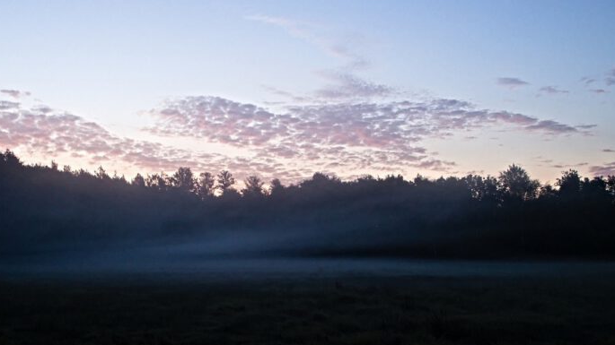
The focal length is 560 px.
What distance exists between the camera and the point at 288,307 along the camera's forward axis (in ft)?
64.3

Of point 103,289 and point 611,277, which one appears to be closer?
point 103,289

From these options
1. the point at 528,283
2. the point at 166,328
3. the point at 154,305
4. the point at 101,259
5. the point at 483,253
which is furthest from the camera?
the point at 483,253

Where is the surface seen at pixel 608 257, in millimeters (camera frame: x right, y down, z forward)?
(39514, 11283, 77918)

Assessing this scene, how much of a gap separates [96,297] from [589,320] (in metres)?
17.5

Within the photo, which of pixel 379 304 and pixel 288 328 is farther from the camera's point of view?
pixel 379 304

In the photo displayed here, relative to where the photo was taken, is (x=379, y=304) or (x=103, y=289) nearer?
(x=379, y=304)

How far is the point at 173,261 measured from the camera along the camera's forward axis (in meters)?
68.4

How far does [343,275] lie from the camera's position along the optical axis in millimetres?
39798

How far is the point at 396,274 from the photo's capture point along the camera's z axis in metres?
41.9

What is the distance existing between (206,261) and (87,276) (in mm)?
33568

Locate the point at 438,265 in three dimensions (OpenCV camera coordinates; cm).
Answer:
(1354, 974, 5966)

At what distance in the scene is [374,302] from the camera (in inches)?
855

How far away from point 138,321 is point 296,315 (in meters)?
5.04

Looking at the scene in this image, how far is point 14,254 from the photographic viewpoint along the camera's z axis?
69283 millimetres

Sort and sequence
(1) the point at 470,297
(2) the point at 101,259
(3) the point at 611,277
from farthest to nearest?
(2) the point at 101,259, (3) the point at 611,277, (1) the point at 470,297

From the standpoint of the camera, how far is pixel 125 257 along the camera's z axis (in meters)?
72.7

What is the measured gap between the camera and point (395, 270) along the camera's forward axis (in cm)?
4945

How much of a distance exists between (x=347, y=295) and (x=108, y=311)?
1001 cm

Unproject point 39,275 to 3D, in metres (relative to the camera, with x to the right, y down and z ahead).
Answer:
(-18.19, 7.01, 36.12)

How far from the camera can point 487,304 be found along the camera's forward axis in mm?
21933

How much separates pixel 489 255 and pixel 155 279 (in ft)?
193

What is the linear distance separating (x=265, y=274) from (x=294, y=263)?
25.1m
